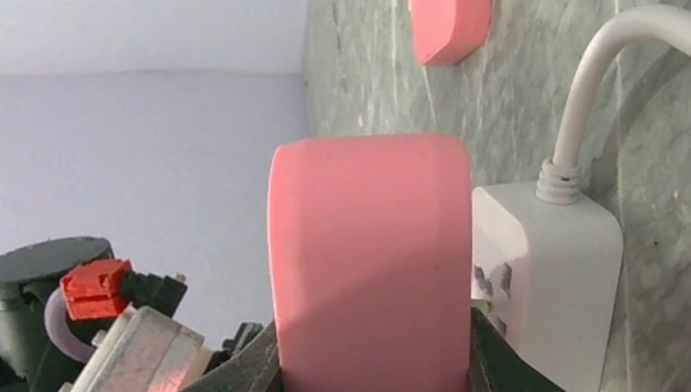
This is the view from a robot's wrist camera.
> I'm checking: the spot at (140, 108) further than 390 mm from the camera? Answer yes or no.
yes
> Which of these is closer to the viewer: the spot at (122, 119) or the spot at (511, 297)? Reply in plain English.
Between the spot at (511, 297) and the spot at (122, 119), the nearer to the camera turns out to be the spot at (511, 297).
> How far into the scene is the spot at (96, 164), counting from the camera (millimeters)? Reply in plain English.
The distance from the camera to the spot at (96, 164) comes out to 891 mm.
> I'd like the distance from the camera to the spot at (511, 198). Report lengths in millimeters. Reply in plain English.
The spot at (511, 198) sits 201 mm from the camera.
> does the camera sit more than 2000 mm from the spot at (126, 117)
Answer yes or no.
no
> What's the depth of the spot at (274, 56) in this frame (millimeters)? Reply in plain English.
The distance from the camera to the spot at (274, 56) is 952 mm.
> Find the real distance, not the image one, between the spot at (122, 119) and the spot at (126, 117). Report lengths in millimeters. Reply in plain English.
Between the spot at (122, 119) and the spot at (126, 117), the distance is 6 mm.
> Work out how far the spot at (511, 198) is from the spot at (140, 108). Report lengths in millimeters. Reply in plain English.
The direct distance between the spot at (511, 198) and the spot at (140, 108) works out to 808 mm.
